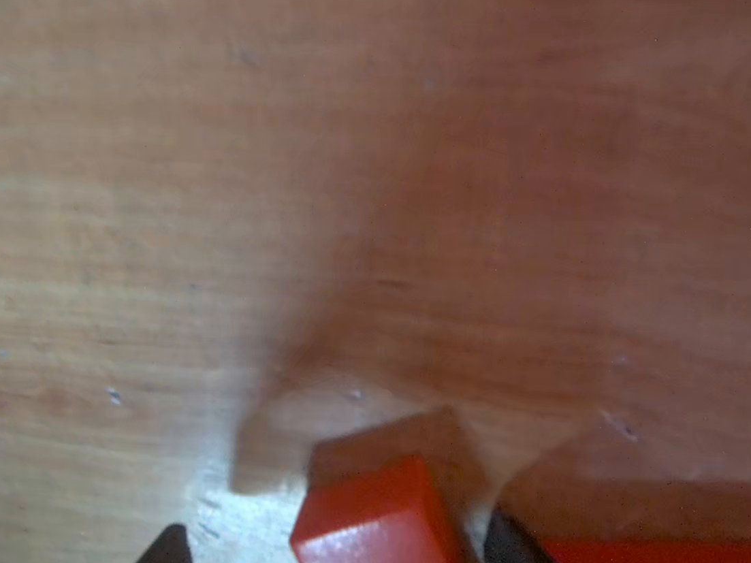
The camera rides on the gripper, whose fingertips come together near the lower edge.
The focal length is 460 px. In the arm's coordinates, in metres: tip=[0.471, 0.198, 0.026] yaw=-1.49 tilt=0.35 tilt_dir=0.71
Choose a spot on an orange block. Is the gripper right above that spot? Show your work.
Orange block: at (375, 544)
Spot straight below the gripper: (345, 550)
Gap right in the image ≈ 0.007 m
Gap up in the image ≈ 0.007 m
Image right, in the arm's axes = (cos(yaw), sin(yaw)) = (cos(-1.49), sin(-1.49)) = (0.081, -0.997)
Image up, in the arm's axes = (-sin(yaw), cos(yaw)) = (0.997, 0.081)
Move = gap right × image right + gap up × image up = 0.007 × (0.081, -0.997) + 0.007 × (0.997, 0.081) = (0.008, -0.006) m
Target = tip + move = (0.471, 0.198) + (0.008, -0.006) = (0.479, 0.192) m
Distance to move = √(0.008² + (-0.006)²) = 0.010 m
Lined up (within 0.02 m)? 0.010 < 0.02, so yes
